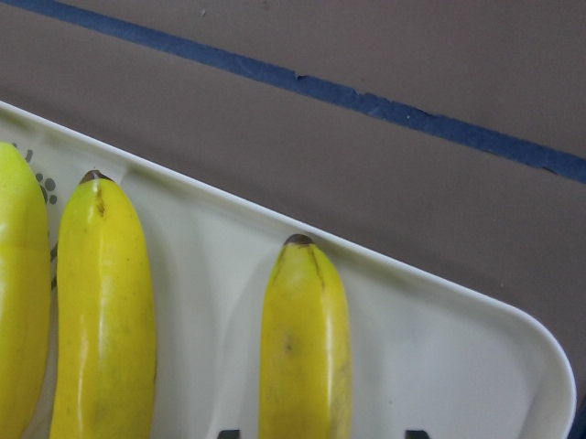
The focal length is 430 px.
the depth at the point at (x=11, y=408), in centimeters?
20.1 centimeters from the camera.
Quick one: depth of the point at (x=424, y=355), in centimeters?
I'd say 18.1 centimeters.
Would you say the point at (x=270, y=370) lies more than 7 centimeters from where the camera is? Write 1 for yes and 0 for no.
1
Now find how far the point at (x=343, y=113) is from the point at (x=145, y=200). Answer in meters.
I get 0.110 meters.
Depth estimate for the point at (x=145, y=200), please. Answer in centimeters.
Estimated at 22.0 centimeters.
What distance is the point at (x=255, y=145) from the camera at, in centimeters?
The camera is 20.9 centimeters from the point at (x=255, y=145).
